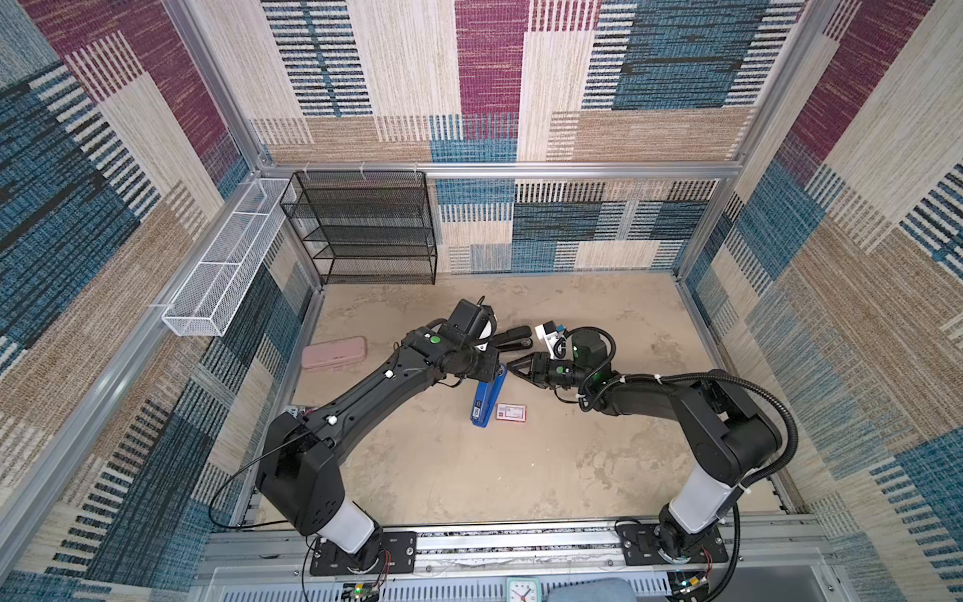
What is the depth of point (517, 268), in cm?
126.5
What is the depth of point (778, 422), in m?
0.883
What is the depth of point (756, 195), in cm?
94.2
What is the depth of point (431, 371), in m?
0.559
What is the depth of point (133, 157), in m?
0.619
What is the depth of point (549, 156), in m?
0.979
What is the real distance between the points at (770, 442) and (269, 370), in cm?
105.8
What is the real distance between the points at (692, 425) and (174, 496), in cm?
87.6
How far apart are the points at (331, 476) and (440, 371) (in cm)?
20.8
